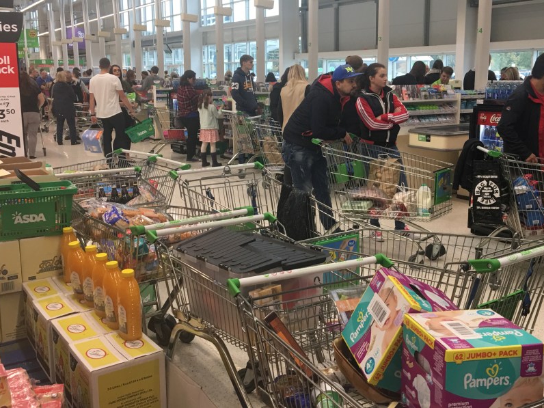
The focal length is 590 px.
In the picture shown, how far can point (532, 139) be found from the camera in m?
5.06

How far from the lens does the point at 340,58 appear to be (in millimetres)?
24014

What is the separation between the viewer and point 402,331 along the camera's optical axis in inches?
72.2

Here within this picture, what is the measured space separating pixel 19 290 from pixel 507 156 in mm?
3773

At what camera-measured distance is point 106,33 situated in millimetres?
27600

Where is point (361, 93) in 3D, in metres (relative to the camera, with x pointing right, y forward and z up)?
(0.84, 5.61, 1.05)

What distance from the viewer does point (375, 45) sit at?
74.0ft

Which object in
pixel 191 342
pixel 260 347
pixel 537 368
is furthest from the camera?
pixel 191 342

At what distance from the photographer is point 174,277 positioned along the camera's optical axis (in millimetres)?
2862

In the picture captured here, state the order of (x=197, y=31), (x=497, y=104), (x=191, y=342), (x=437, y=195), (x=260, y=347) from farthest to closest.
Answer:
(x=197, y=31) > (x=497, y=104) > (x=437, y=195) > (x=191, y=342) > (x=260, y=347)

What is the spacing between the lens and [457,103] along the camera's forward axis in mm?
9634

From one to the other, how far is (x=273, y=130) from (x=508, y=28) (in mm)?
12576

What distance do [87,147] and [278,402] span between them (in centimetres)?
499

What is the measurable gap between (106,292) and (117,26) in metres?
26.6

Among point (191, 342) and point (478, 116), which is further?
point (478, 116)

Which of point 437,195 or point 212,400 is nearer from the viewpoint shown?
point 212,400

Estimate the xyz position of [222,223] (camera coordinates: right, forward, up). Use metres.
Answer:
(-0.25, 3.02, -0.10)

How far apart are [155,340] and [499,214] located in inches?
119

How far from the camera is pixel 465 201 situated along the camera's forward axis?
24.9 feet

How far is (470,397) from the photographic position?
5.39 feet

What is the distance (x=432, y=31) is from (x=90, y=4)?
29.0m

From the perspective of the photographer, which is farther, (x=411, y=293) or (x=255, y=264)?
(x=255, y=264)

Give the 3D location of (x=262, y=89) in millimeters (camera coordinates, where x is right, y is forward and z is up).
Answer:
(-213, 12824, 2476)
